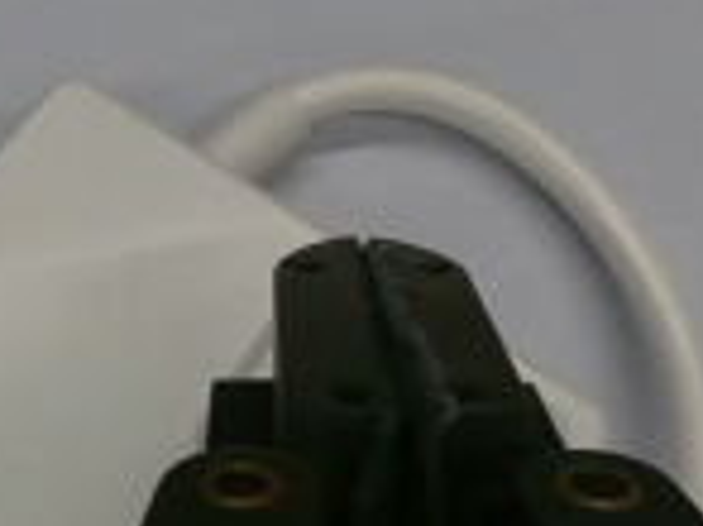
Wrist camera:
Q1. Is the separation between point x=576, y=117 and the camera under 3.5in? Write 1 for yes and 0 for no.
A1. 0

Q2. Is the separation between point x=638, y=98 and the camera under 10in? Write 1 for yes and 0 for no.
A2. 1

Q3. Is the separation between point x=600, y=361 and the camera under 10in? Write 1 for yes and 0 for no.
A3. 1

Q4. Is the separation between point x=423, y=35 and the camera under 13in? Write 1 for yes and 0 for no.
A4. 1

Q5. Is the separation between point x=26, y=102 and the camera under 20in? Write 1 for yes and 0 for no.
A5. 1

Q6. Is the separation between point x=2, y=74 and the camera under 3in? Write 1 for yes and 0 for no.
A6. 0

